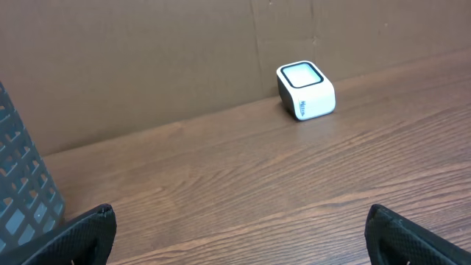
To center on the large grey plastic basket seen at x=32, y=199, the arm must translate left.
To be level with the large grey plastic basket seen at x=32, y=199, the gripper must still advance 11.9 centimeters.
